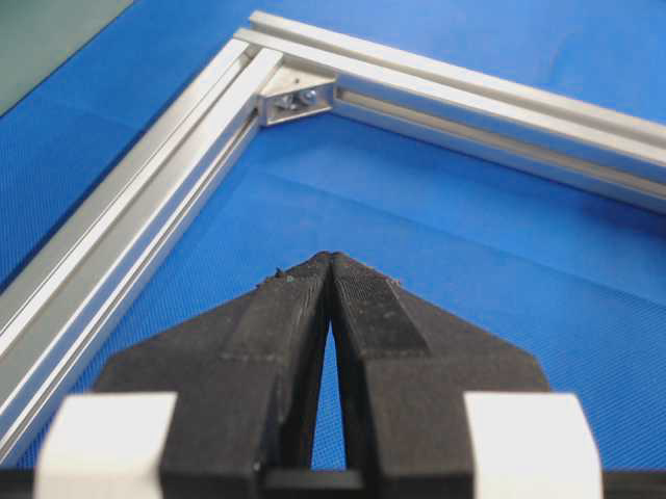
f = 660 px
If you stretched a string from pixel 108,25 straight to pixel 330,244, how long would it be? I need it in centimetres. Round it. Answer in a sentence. The distance is about 24 centimeters.
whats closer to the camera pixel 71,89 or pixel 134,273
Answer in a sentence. The nearer one is pixel 134,273.
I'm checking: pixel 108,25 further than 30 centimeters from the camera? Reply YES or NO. YES.
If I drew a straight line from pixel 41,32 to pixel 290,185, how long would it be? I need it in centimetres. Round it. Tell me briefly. Looks like 19 centimeters.
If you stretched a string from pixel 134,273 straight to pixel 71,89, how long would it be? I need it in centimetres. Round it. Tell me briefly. Estimated: 16 centimeters.
